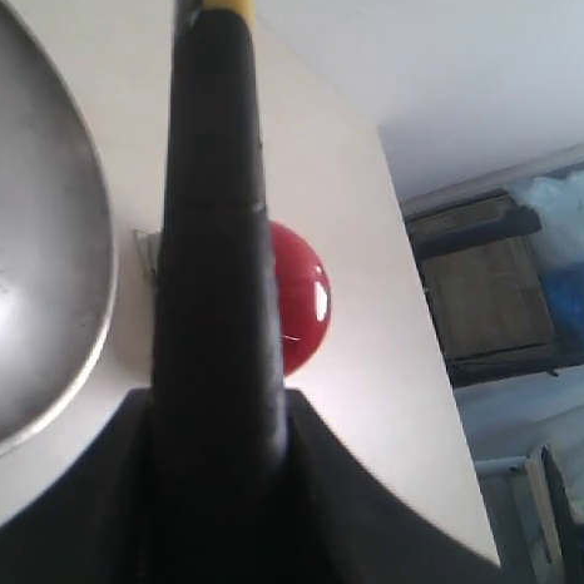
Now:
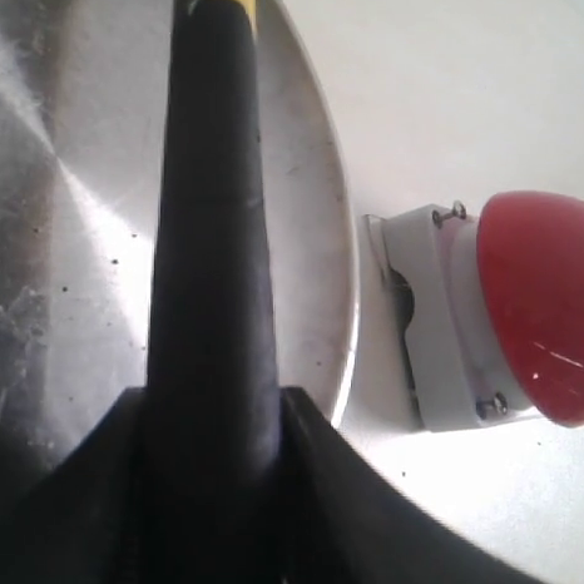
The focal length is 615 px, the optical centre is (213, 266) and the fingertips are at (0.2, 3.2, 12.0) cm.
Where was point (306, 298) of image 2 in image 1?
[77, 280]
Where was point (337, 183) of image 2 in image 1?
[103, 201]
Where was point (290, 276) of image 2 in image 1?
[65, 265]
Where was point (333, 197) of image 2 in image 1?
[100, 212]
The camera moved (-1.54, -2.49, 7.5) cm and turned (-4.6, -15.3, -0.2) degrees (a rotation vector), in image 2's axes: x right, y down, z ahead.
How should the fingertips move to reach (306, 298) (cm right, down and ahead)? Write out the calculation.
Same point in image 1: (77, 280)
Lens distortion: small
With the camera's turn undone = (77, 280) rotated by (4.6, 15.3, 0.2) degrees = (243, 230)
Shift in y = 230 - 298 = -68 px
Pixels from centre = 230 - 266 = -36 px
Depth = (focal length * move down - pixels from centre * move ahead) / shift = (615 * (-2.49) - (-36) * 7.5) / (-68) = (-1531.35 - (-270)) / (-68) = -1261.35 / (-68) = 18.5 cm
Right of the camera = (x - centre x) * depth / focal length = (306 - 213) * 18.5 / 615 = 2.8 cm
Down from the camera = (y - centre y) * depth / focal length = (298 - 266) * 18.5 / 615 = 1.0 cm
Offset = (right, down, depth) - fingertips = (2.8, 1.0, 18.5) - (0.2, 3.2, 12.0) = (2.6, -2.2, 6.5) cm
Would closing now pinch that exact spot? no
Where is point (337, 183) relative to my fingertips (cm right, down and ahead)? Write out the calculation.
Same point in image 1: (103, 201)
Lens distortion: small
With the camera's turn undone = (103, 201) rotated by (4.6, 15.3, 0.2) degrees = (269, 151)
Shift in x = 269 - 337 = -68 px
Pixels from centre = 269 - 213 = 56 px
Depth = (focal length * move right - pixels from centre * move ahead) / shift = (615 * (-1.54) - 56 * 7.5) / (-68) = (-947.1 - 420) / (-68) = -1367.1 / (-68) = 20.1 cm
Right of the camera = (x - centre x) * depth / focal length = (337 - 213) * 20.1 / 615 = 4.1 cm
Down from the camera = (y - centre y) * depth / focal length = (183 - 266) * 20.1 / 615 = -2.7 cm
Offset = (right, down, depth) - fingertips = (4.1, -2.7, 20.1) - (0.2, 3.2, 12.0) = (3.9, -5.9, 8.1) cm
Would closing now pinch that exact spot? no
